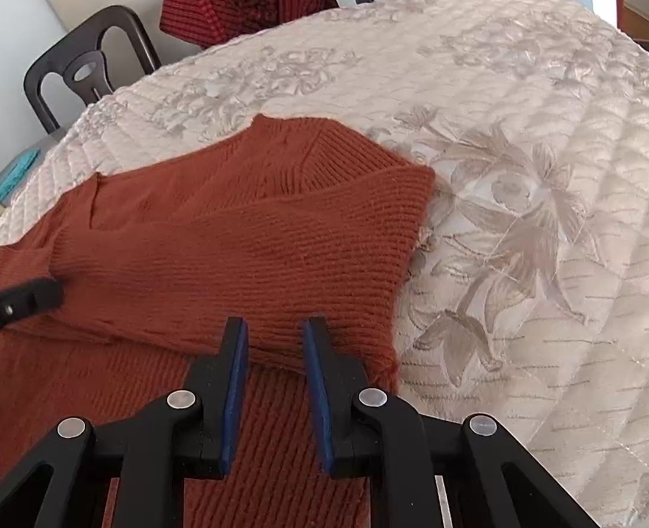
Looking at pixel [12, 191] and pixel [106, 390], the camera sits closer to pixel [106, 390].
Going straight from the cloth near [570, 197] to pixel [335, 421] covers 161 mm.
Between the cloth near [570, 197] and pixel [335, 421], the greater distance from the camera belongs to the cloth near [570, 197].
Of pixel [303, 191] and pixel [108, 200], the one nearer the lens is pixel [303, 191].
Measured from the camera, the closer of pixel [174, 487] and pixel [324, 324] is pixel [174, 487].
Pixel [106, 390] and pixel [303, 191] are 149 mm apart.
